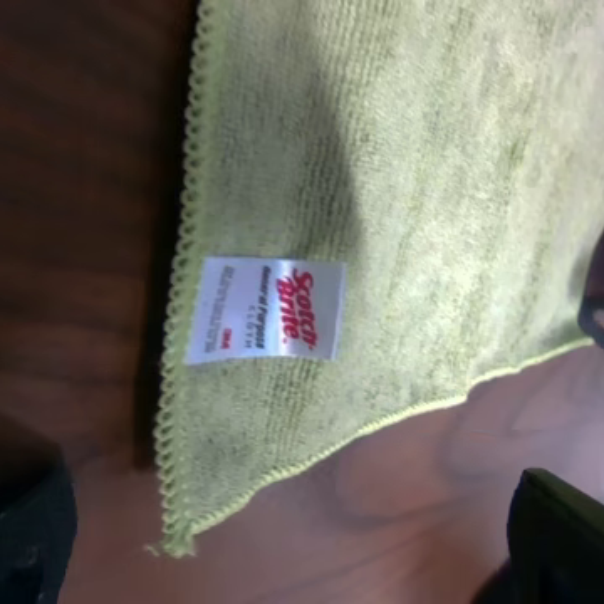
The move that takes the tool tip to the small white tag, in its own frame, is 0.1 inches to the left, 0.9 inches up and 1.3 inches forward.
To bring the fingertips to the green cloth at (413, 128), the gripper must move 1.3 inches to the right, 2.0 inches up and 2.9 inches forward.
